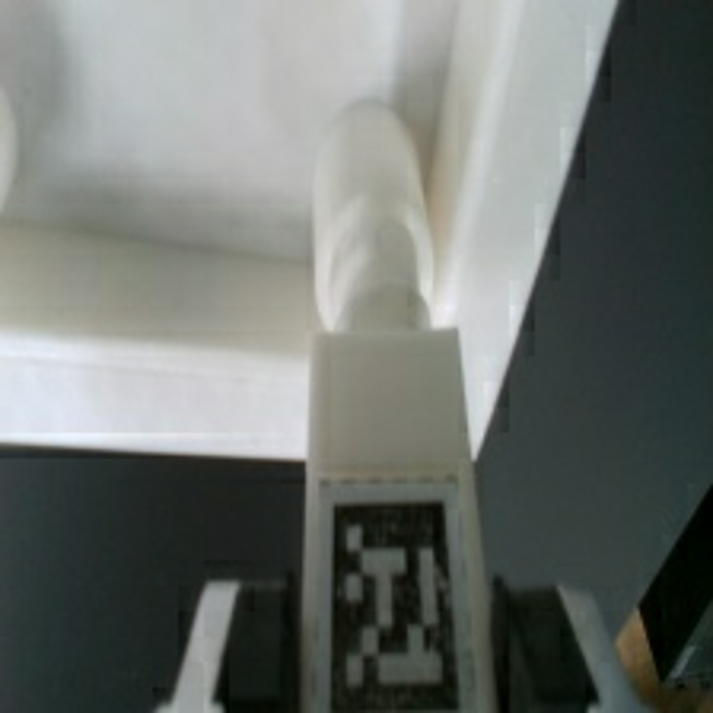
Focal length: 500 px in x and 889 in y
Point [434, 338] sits 3.4 inches from the camera.
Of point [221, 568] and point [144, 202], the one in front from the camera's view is point [144, 202].
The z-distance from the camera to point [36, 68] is 5.2 inches.
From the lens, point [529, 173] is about 5.1 inches away.
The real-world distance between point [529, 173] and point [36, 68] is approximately 5.1 inches.
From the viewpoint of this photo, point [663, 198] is 6.8 inches away.
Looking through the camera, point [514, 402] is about 8.2 inches away.
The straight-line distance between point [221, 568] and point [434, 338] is 6.9 inches.
